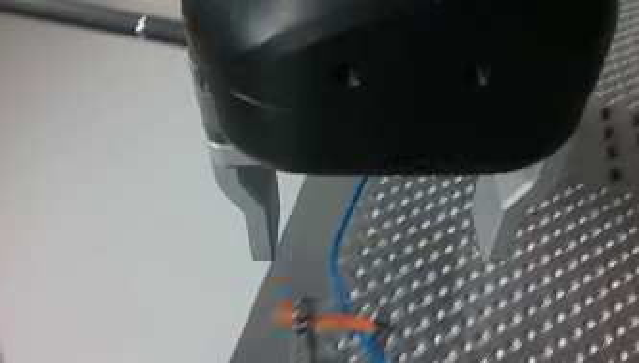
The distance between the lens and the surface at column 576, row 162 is 51 cm.
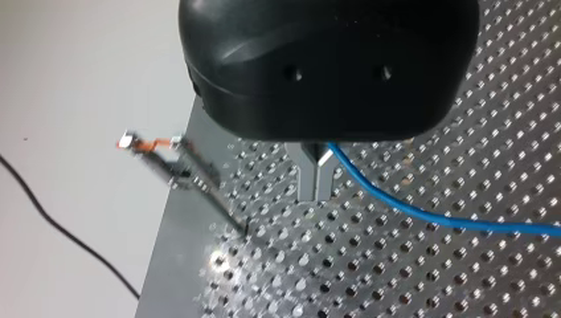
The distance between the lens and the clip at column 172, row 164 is 24 cm.
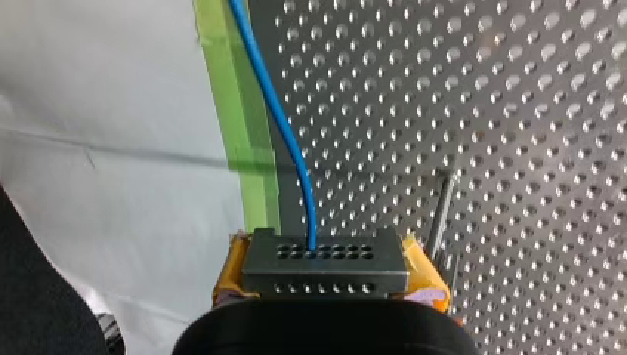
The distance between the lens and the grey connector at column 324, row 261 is 11 cm.
